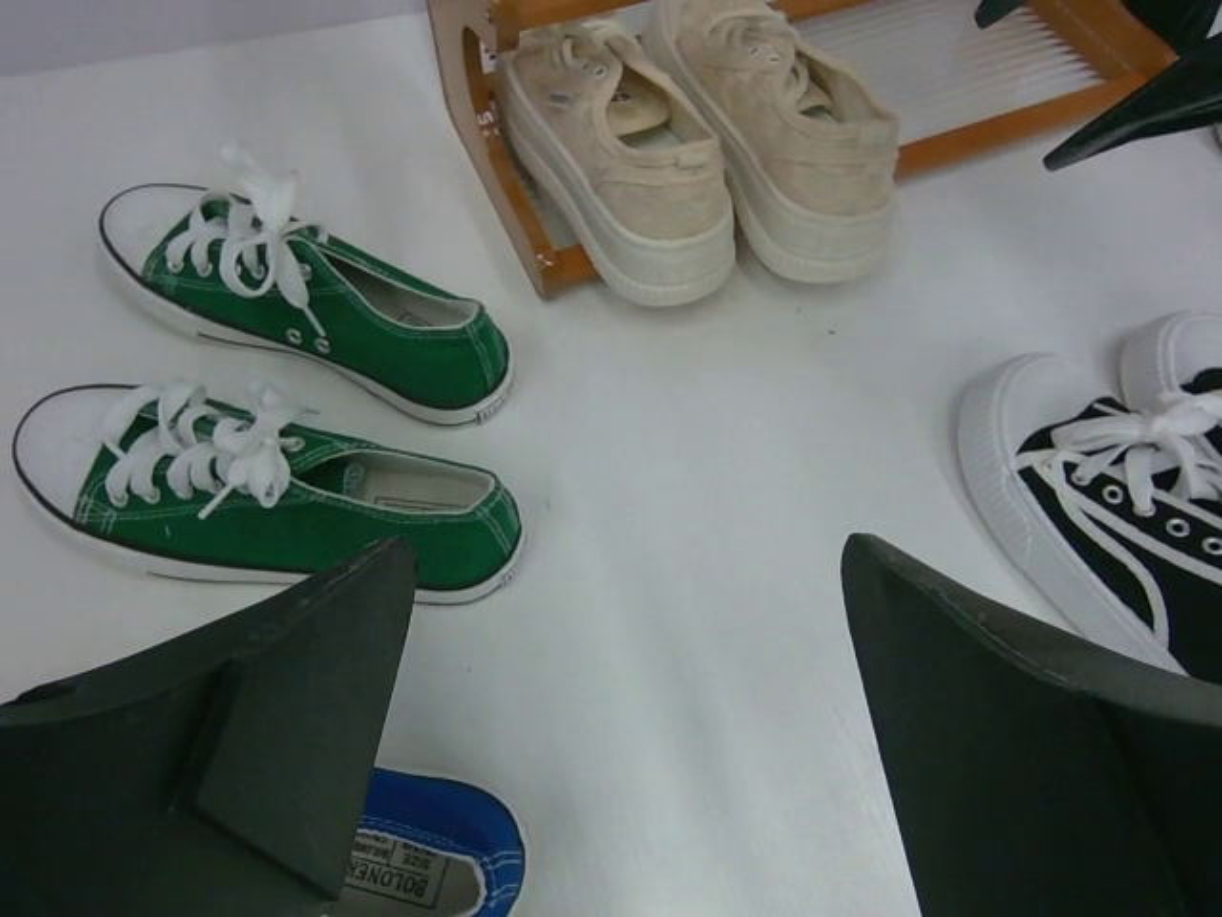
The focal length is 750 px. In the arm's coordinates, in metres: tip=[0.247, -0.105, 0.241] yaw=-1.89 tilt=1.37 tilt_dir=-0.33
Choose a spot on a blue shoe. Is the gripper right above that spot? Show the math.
Blue shoe: pixel (440, 851)
Spot straight below the gripper: (608, 730)
Gap right in the image ≈ -0.061 m
Gap up in the image ≈ -0.052 m
Image right, in the arm's axes = (cos(yaw), sin(yaw)) = (cos(-1.89), sin(-1.89)) = (-0.314, -0.949)
Image up, in the arm's axes = (-sin(yaw), cos(yaw)) = (0.949, -0.314)
Move = gap right · image right + gap up · image up = -0.061 · (-0.314, -0.949) + (-0.052) · (0.949, -0.314) = (-0.030, 0.074) m
New position = tip + move = (0.247, -0.105) + (-0.030, 0.074) = (0.217, -0.031) m
Length of the move = √((-0.030)² + 0.074²) = 0.080 m
Lined up (within 0.02 m)? 0.080 ≥ 0.02, so no
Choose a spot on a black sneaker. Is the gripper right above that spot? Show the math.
Black sneaker: pixel (1096, 495)
Spot straight below the gripper: (608, 730)
Gap right in the image ≈ 0.232 m
Gap up in the image ≈ 0.102 m
Image right, in the arm's axes = (cos(yaw), sin(yaw)) = (cos(-1.89), sin(-1.89)) = (-0.314, -0.949)
Image up, in the arm's axes = (-sin(yaw), cos(yaw)) = (0.949, -0.314)
Move = gap right · image right + gap up · image up = 0.232 · (-0.314, -0.949) + 0.102 · (0.949, -0.314) = (0.024, -0.252) m
New position = tip + move = (0.247, -0.105) + (0.024, -0.252) = (0.271, -0.357) m
Length of the move = √(0.024² + (-0.252)²) = 0.253 m
Lined up (within 0.02 m)? 0.253 ≥ 0.02, so no
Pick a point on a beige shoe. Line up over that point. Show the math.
Beige shoe: pixel (604, 132)
Spot straight below the gripper: (608, 730)
Gap right in the image ≈ -0.008 m
Gap up in the image ≈ 0.273 m
Image right, in the arm's axes = (cos(yaw), sin(yaw)) = (cos(-1.89), sin(-1.89)) = (-0.314, -0.949)
Image up, in the arm's axes = (-sin(yaw), cos(yaw)) = (0.949, -0.314)
Move = gap right · image right + gap up · image up = -0.008 · (-0.314, -0.949) + 0.273 · (0.949, -0.314) = (0.262, -0.078) m
New position = tip + move = (0.247, -0.105) + (0.262, -0.078) = (0.509, -0.183) m
Length of the move = √(0.262² + (-0.078)²) = 0.273 m
Lined up before the move (within 0.02 m)? 0.273 ≥ 0.02, so no
